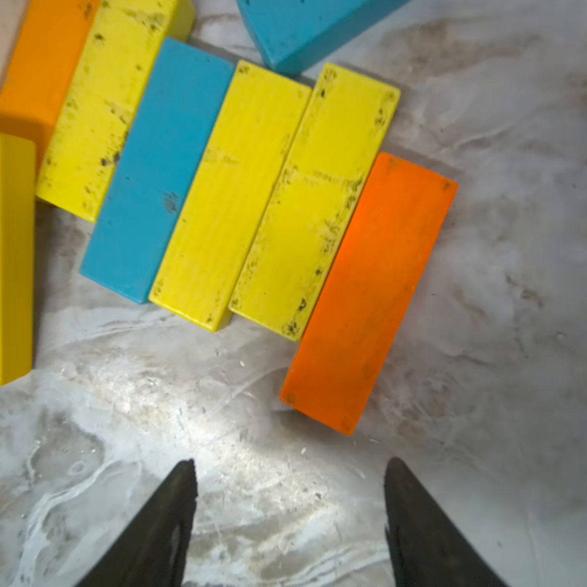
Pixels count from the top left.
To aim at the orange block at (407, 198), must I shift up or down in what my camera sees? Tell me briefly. Shift up.
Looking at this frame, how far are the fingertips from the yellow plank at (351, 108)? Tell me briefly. About 115 millimetres.
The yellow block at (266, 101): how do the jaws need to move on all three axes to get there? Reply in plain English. 10 millimetres left, 92 millimetres up and 74 millimetres forward in the hand's frame.
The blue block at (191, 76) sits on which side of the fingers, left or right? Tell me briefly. My answer: left.
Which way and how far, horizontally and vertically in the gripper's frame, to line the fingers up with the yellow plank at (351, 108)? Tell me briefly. Go 20 millimetres right and 90 millimetres up.
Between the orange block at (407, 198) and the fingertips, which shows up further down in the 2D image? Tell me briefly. The fingertips are further down in the 2D image.
